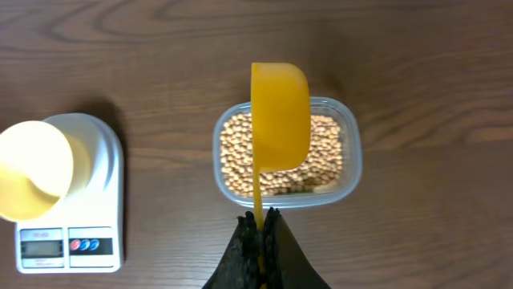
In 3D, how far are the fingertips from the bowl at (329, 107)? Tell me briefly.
It's 22.8 centimeters.
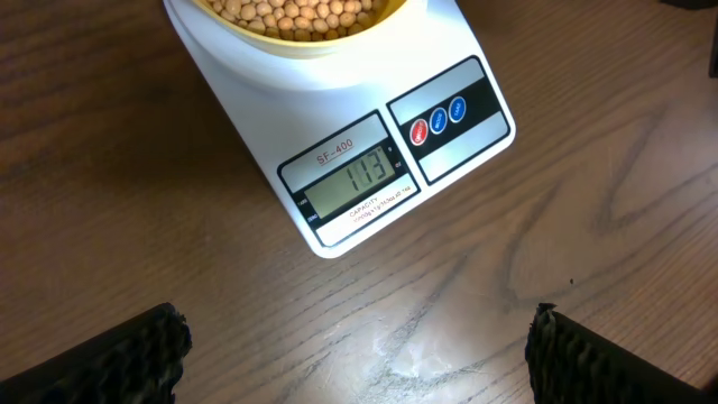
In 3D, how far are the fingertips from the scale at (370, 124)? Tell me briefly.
It's 13.9 centimeters.
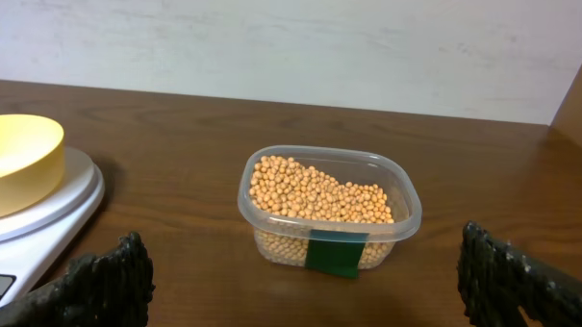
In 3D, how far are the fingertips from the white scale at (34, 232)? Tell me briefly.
It's 28.8 centimeters.
